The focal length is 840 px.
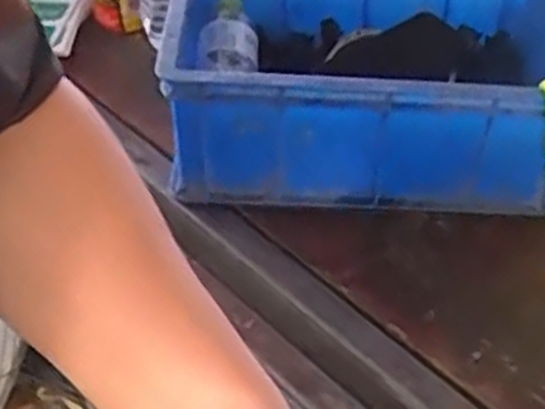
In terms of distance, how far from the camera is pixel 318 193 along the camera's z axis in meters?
0.789

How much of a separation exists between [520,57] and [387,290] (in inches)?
13.96

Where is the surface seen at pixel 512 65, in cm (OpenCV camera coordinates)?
(26.7, -15.5, 91.6)

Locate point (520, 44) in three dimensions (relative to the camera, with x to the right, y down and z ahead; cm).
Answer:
(27.9, -18.0, 92.7)

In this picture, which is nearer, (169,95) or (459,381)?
(459,381)

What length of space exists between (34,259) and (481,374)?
393 mm

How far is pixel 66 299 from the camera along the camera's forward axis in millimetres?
405

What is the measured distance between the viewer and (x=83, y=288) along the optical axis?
403mm

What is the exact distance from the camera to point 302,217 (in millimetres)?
787

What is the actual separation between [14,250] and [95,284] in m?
0.041

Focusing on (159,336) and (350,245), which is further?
(350,245)

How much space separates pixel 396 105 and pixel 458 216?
0.135 metres

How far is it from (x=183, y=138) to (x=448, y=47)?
0.293 m

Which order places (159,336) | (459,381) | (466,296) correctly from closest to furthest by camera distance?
(159,336) < (459,381) < (466,296)

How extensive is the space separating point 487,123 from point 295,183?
0.603ft

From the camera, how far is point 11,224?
0.407 meters

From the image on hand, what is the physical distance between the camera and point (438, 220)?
2.599 ft

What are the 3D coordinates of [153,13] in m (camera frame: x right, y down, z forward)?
(-0.137, -0.221, 0.981)

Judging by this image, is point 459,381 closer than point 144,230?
No

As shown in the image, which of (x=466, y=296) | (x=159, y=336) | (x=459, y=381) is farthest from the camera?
(x=466, y=296)

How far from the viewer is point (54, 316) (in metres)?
0.408

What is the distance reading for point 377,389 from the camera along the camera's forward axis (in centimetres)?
66.6

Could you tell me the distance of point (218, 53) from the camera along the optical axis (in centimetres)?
85.4
